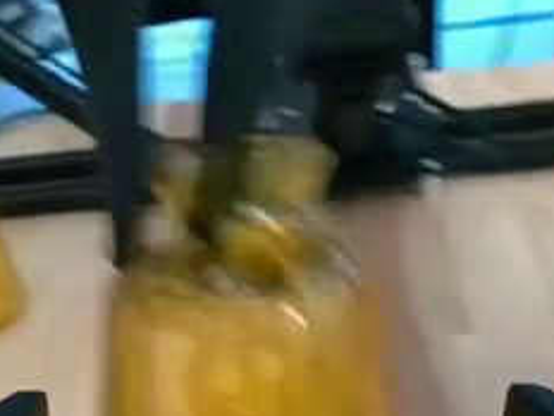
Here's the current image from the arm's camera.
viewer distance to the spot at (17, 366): 491 mm
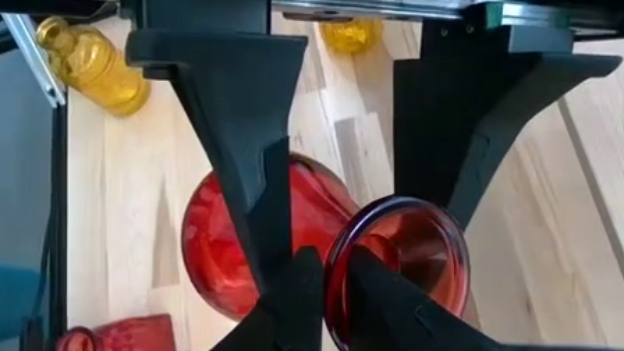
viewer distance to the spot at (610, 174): 259 mm
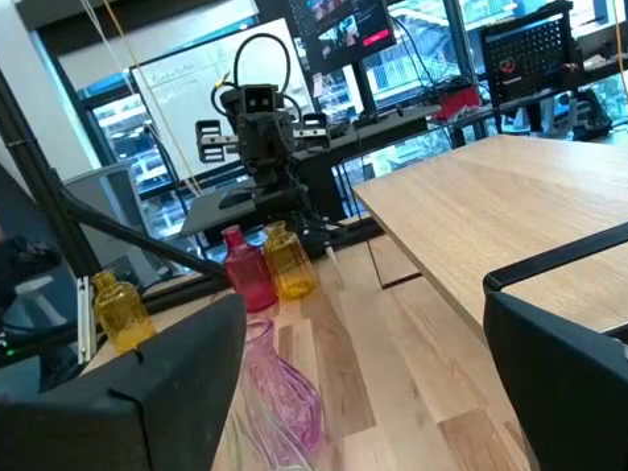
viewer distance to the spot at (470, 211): 309 mm
